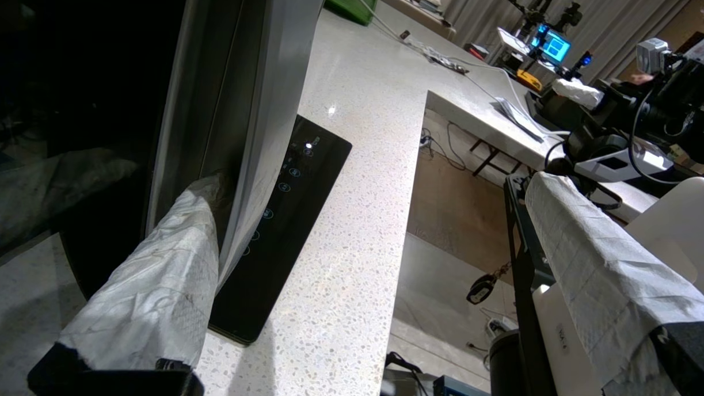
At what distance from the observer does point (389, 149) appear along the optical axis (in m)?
0.543

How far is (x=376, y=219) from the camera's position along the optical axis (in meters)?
0.420

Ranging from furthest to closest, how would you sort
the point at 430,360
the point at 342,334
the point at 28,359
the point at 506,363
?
1. the point at 430,360
2. the point at 506,363
3. the point at 342,334
4. the point at 28,359

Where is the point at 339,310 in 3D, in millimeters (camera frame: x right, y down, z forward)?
(-11, 96, 315)

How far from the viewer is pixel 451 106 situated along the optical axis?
2.526ft

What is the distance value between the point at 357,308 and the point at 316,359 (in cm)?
6.3

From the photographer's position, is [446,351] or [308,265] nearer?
[308,265]

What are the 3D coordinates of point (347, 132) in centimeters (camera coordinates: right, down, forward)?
(-0.7, -9.0, 52.5)

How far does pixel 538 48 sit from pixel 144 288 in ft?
7.857

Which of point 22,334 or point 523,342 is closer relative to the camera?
point 22,334

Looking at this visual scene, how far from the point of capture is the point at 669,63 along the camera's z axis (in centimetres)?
51.7

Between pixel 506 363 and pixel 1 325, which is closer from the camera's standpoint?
pixel 1 325

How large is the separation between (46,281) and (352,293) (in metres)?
0.220

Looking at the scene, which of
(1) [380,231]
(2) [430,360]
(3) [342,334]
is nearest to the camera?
(3) [342,334]

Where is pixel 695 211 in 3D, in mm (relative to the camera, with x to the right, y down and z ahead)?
(327, 13, 356)

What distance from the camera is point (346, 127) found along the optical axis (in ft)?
1.758

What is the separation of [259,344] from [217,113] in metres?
0.195

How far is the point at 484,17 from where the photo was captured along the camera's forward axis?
271.1 centimetres

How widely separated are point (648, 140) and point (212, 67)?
658 mm

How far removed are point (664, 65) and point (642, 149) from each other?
0.120m

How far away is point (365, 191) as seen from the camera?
448 mm

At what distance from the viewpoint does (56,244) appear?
0.241 metres

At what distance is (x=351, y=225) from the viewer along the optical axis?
0.395 metres
